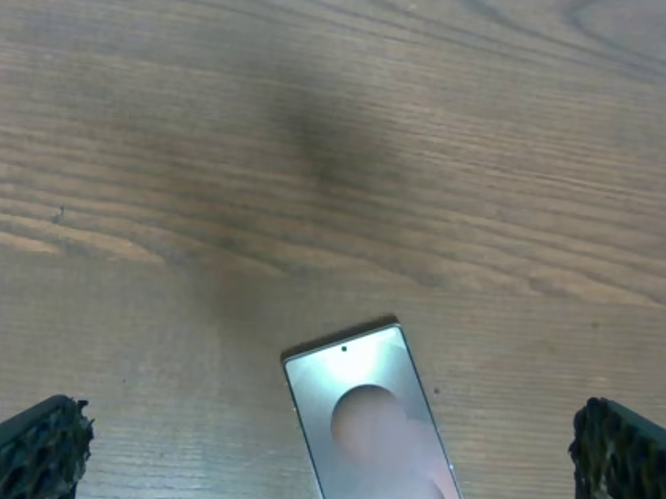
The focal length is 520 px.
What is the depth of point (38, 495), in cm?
8.4
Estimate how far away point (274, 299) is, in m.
0.319
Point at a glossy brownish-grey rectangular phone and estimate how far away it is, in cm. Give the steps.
Location: (383, 468)
Edges: (314, 465), (434, 423)
Span in the image = sqrt((434 - 314)**2 + (465 - 423)**2) = 127 px
Physical span ~ 7.3 cm
Depth = focal length * physical span / span in the image = 520 * 7.3 / 127 = 29.9 cm
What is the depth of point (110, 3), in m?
0.362
